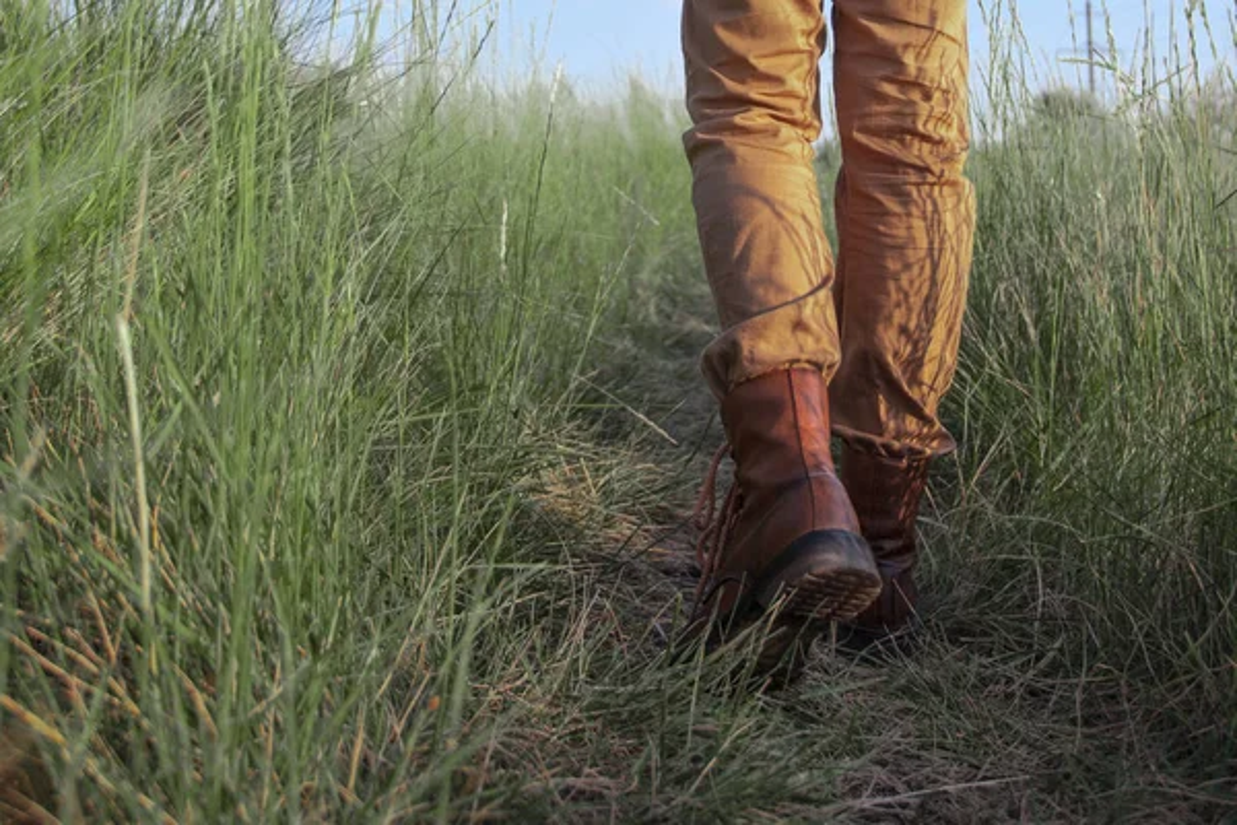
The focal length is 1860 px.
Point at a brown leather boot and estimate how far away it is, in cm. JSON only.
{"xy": [782, 514], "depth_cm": 151.0}
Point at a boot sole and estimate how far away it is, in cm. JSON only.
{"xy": [821, 578], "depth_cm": 146.1}
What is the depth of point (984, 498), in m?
1.954
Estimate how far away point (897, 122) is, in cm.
164.7
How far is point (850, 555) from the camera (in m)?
1.466
